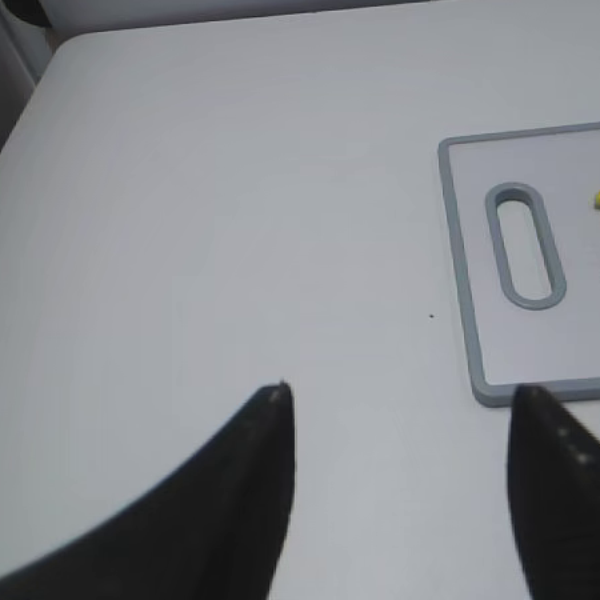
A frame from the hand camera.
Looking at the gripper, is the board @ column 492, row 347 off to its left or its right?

right

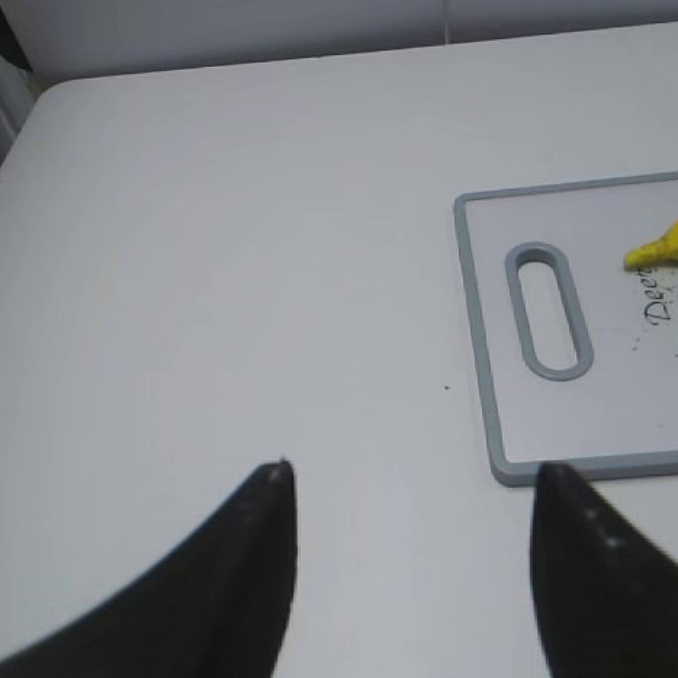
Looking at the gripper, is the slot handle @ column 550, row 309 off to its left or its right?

right

